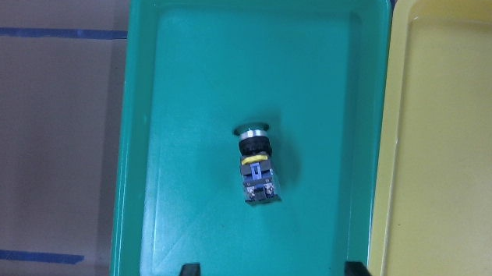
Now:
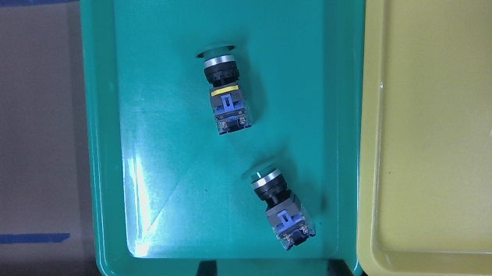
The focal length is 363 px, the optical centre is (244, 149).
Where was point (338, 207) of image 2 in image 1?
[347, 254]
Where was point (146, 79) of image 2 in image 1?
[178, 115]
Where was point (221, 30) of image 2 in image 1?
[252, 78]
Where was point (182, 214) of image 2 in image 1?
[197, 246]
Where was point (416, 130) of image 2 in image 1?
[426, 187]
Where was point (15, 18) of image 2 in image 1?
[63, 48]
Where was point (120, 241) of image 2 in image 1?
[134, 267]
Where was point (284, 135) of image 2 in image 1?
[302, 179]
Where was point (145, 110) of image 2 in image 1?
[173, 144]
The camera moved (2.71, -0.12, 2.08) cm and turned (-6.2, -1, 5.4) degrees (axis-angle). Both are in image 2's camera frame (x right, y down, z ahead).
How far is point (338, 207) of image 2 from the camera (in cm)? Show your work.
Match in image 1: (347, 254)
Lens distortion: small
Corrected for the turn = (347, 254) rotated by (6.2, 1, -5.4) degrees = (359, 203)
Shift in x = 359 − 338 = 21 px
Pixels from centre = 359 − 244 = 115 px
Depth = (focal length × move right − pixels from centre × move ahead) ÷ shift = (363 × 2.71 − 115 × 2.08) ÷ 21 = (983.73 − 239.2) ÷ 21 = 744.53 ÷ 21 = 35.5 cm
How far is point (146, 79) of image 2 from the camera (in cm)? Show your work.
Match in image 1: (178, 115)
Lens distortion: small
Corrected for the turn = (178, 115) rotated by (6.2, 1, -5.4) degrees = (179, 81)
Shift in x = 179 − 146 = 33 px
Pixels from centre = 179 − 244 = -65 px
Depth = (focal length × move right − pixels from centre × move ahead) ÷ shift = (363 × 2.71 − (-65) × 2.08) ÷ 33 = (983.73 − (-135.2)) ÷ 33 = 1118.93 ÷ 33 = 33.9 cm
